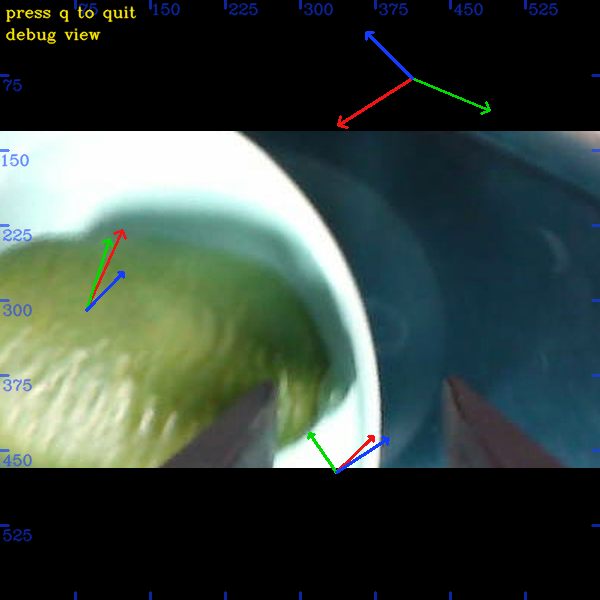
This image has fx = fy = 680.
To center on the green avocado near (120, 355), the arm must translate left.
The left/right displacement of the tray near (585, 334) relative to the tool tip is 0.054 metres to the right.
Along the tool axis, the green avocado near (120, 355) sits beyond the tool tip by 0.009 metres.
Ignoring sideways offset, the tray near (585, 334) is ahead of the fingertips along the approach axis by 0.039 metres.
